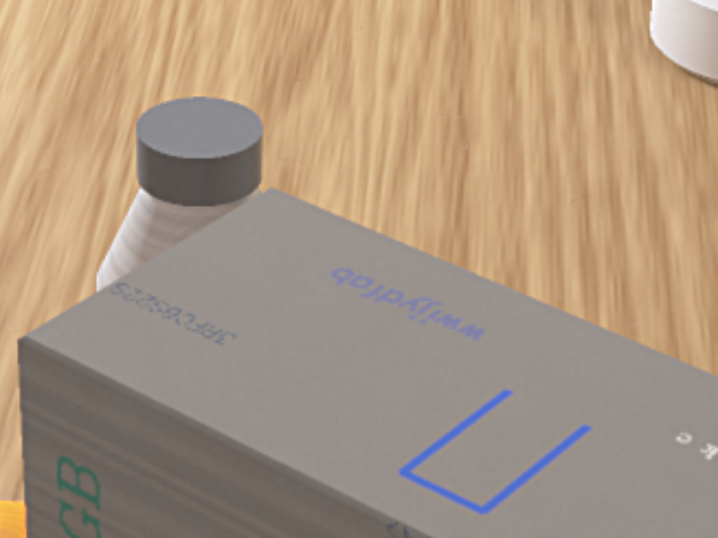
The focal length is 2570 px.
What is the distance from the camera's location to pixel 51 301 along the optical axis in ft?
2.616

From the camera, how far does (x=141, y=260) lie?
0.608 meters

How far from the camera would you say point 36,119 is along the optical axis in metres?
0.896

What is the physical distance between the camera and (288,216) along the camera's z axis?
41.9 cm

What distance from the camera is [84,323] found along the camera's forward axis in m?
0.391

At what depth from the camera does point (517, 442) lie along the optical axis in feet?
1.206

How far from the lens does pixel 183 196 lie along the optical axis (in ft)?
1.960

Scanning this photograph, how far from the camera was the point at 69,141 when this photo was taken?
88.4 cm
